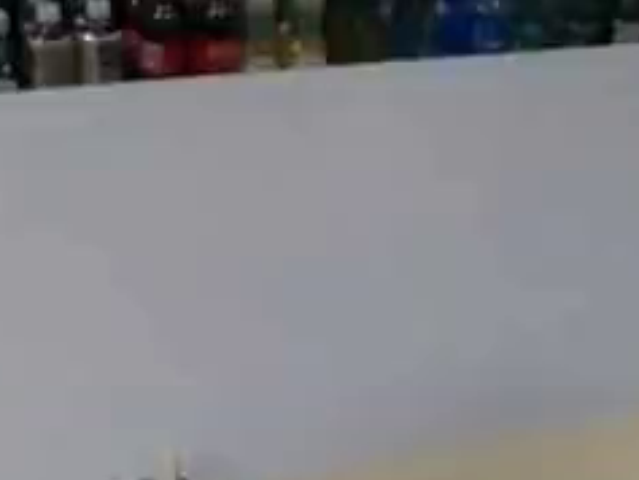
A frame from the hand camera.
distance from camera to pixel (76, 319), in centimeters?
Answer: about 28.2 centimeters
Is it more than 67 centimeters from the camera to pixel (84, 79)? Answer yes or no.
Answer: yes
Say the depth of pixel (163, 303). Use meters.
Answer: about 0.294 meters
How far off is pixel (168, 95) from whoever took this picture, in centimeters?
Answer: about 42.5 centimeters
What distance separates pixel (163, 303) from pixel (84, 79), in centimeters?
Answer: about 95.0 centimeters
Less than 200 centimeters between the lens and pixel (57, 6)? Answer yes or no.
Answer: yes
